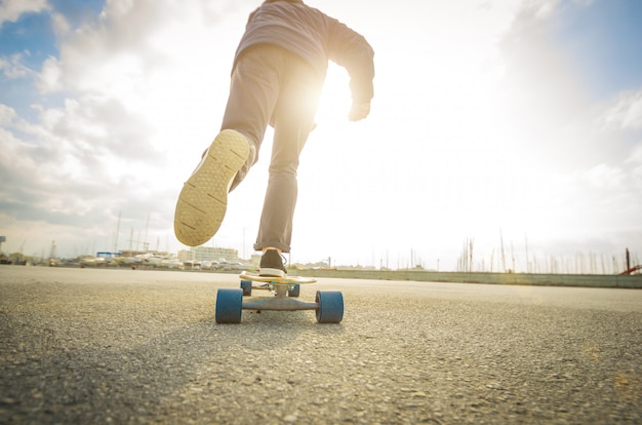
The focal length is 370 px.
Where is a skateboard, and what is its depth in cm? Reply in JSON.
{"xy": [276, 299], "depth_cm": 80.1}
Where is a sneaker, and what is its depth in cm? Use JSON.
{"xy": [209, 189], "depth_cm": 75.5}
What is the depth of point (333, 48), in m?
1.140
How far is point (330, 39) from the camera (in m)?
1.131
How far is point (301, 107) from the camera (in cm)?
98.4
